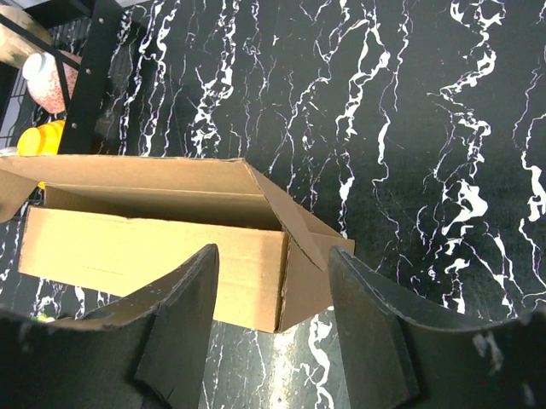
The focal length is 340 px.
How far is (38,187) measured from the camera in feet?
1.861

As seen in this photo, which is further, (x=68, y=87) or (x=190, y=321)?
(x=68, y=87)

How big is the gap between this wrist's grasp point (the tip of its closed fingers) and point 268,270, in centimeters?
4.9

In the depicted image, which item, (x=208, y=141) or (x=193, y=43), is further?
(x=193, y=43)

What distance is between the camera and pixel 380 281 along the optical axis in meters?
0.099

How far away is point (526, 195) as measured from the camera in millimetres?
306

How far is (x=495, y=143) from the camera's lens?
0.326m

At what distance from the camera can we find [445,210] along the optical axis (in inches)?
13.06

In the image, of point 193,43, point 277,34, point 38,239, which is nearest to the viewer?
point 38,239

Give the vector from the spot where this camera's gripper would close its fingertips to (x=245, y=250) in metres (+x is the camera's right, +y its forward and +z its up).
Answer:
(-0.017, 0.053, -0.006)

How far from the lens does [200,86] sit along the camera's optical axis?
504 millimetres

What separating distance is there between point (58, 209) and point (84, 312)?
0.886 feet

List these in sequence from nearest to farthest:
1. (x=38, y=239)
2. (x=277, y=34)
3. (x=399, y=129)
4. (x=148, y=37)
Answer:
(x=38, y=239) < (x=399, y=129) < (x=277, y=34) < (x=148, y=37)

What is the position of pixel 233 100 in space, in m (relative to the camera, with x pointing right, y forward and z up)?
(-0.061, 0.472, 0.152)

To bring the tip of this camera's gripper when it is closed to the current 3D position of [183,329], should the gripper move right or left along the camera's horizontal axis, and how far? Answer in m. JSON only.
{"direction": "left", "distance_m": 0.024}

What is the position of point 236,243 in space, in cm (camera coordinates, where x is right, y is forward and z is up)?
(-2.4, 20.4, -2.1)

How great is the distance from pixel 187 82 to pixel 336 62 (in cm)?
23.6

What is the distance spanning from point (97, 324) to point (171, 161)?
12.0 cm

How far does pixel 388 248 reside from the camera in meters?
0.346

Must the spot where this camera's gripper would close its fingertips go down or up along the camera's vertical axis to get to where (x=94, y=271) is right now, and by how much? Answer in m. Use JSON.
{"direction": "down", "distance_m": 0.029}

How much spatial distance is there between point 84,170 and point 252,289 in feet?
0.476

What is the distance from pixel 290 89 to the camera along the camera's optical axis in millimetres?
437

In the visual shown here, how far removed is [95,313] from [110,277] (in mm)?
193

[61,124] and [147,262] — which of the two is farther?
[61,124]

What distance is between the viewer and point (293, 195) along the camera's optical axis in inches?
15.86

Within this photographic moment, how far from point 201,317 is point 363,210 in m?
0.282

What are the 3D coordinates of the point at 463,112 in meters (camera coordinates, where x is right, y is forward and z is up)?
(0.194, 0.344, 0.099)
